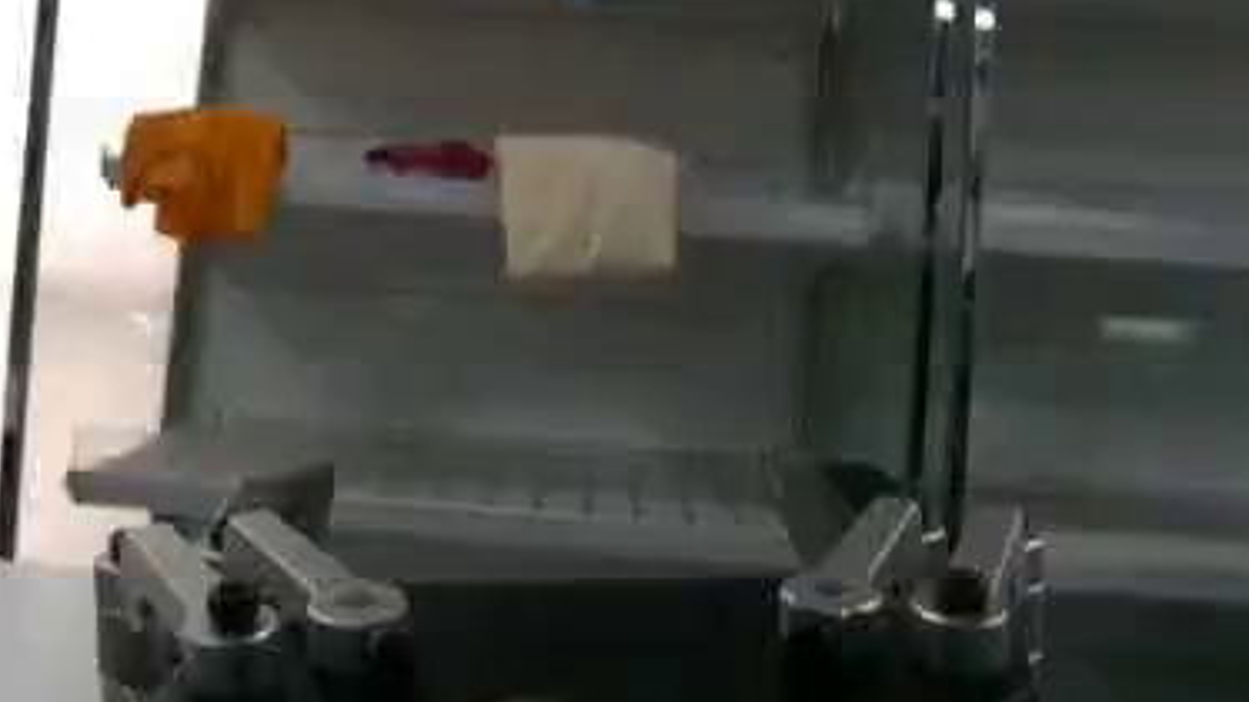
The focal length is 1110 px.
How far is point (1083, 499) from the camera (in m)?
1.486
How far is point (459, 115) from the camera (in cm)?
163.6
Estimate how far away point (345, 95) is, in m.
1.649
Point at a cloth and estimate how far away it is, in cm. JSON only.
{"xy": [582, 185], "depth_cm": 123.6}
